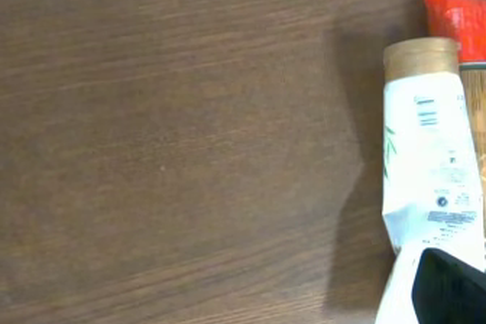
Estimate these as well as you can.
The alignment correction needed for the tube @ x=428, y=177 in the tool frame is 0.162 m right and 0.105 m down.
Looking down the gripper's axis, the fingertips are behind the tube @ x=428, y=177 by 0.192 m.
